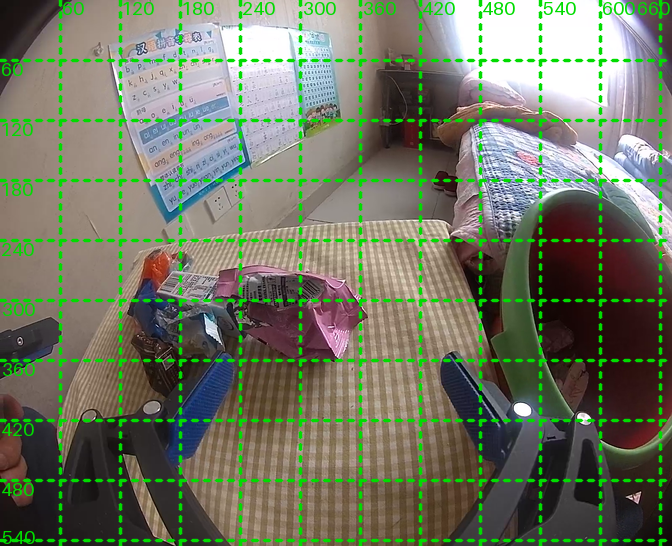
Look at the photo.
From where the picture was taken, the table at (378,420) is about eighteen centimetres away.
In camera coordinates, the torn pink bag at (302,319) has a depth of twenty-two centimetres.
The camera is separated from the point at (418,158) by one hundred eighty centimetres.
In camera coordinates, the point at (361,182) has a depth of one hundred fifty-three centimetres.
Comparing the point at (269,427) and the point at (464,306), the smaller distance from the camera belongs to the point at (269,427).
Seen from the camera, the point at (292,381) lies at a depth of twenty-two centimetres.
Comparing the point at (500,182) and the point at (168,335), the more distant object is the point at (500,182).
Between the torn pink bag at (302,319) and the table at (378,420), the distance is eleven centimetres.
